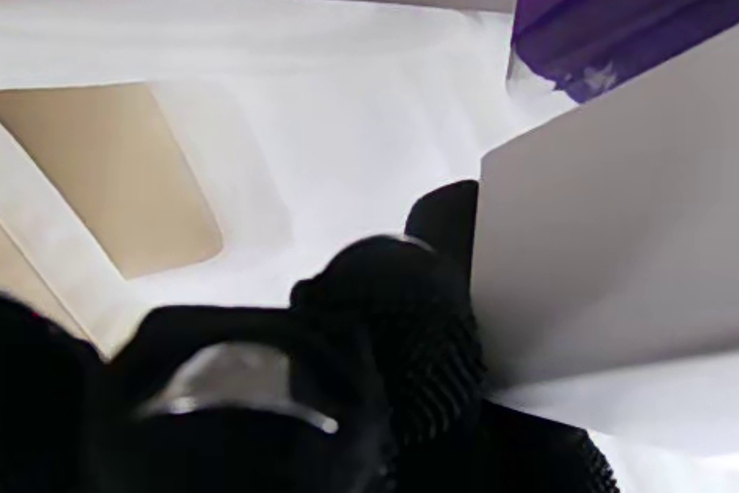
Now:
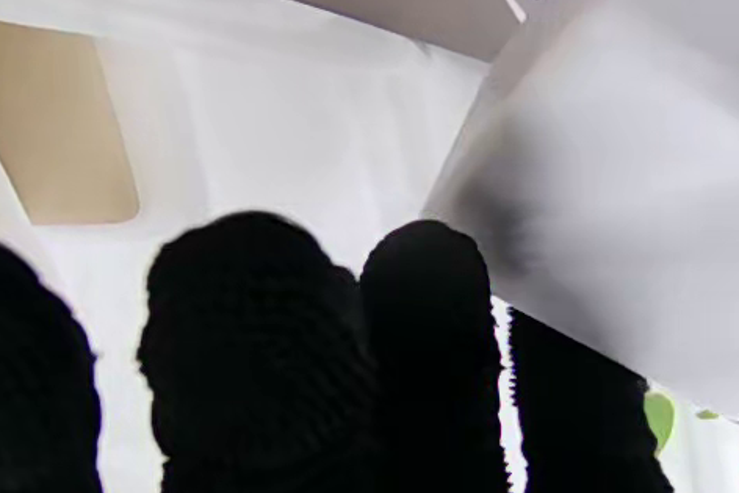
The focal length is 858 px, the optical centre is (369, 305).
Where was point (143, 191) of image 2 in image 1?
[224, 224]
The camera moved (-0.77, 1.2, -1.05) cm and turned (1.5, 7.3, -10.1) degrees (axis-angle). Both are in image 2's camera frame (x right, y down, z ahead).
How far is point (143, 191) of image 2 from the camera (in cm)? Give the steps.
Same point in image 1: (224, 224)
Lens distortion: small
With the camera's turn undone = (224, 224) rotated by (-1.5, -7.3, 10.1) degrees = (125, 210)
Disparity in y = 210 - 191 = 19 px
Pixels from centre = 210 - 305 = -95 px
Depth = (focal length · move down - pixels from centre · move ahead) / disparity = (858 · 1.2 - (-95) · (-1.05)) / 19 = (1029.6 - 99.75) / 19 = 929.85 / 19 = 48.9 cm
